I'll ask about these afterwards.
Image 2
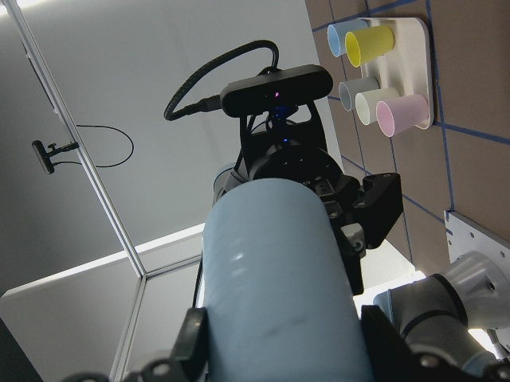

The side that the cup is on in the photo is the right.
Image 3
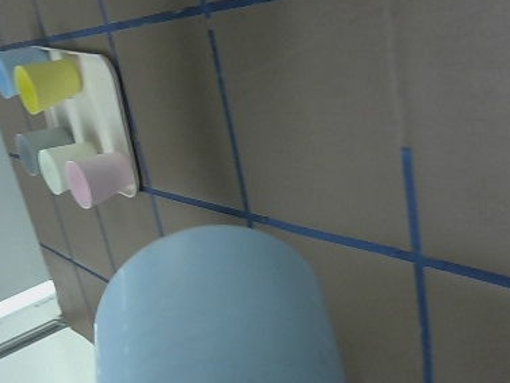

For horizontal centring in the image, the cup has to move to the right.
